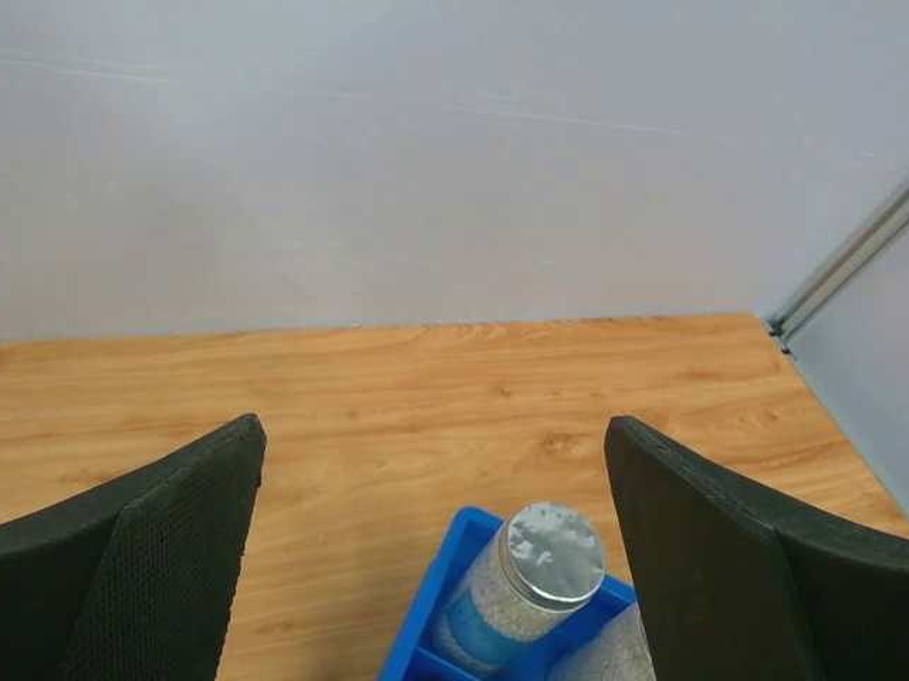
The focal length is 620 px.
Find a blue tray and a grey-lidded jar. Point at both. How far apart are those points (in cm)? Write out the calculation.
Blue tray: at (449, 566), depth: about 38.0 cm
Grey-lidded jar: at (533, 578), depth: about 31.1 cm
Gap in the image plane: about 4.6 cm
Depth gap = 38.0 - 31.1 = 6.9 cm
Straight-line distance = sqrt(gap in the image plane^2 + depth gap^2) = sqrt(4.6^2 + 6.9^2) = 8.3 cm
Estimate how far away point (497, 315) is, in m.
0.65
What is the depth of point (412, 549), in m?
0.47
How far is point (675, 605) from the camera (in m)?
0.11
